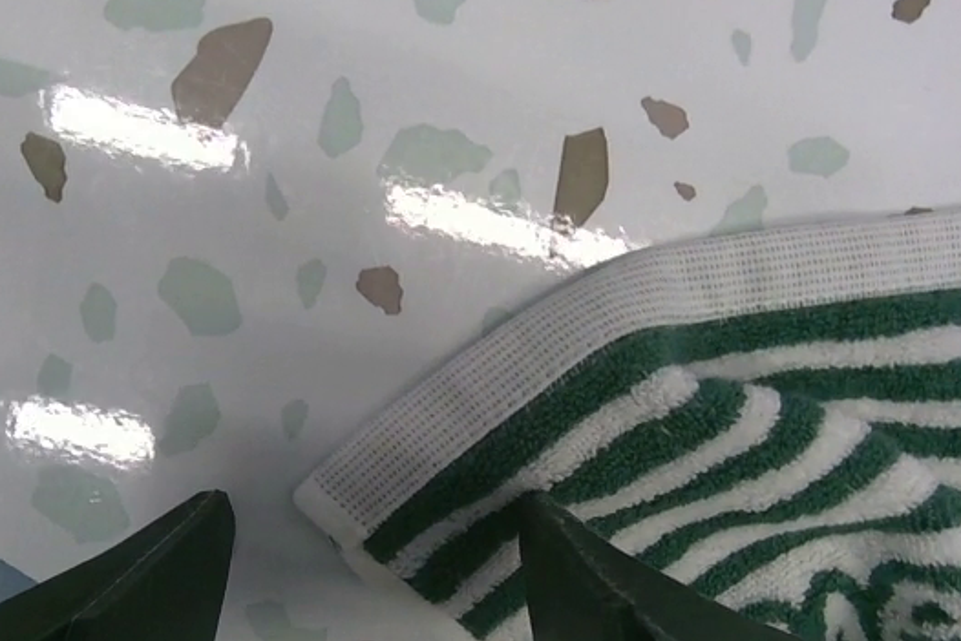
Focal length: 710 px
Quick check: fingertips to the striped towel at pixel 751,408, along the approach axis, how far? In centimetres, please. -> 1.5
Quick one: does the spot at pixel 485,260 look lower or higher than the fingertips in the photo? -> higher
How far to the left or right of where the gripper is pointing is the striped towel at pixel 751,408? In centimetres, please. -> right by 7.9
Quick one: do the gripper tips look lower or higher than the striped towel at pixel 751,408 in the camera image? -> lower
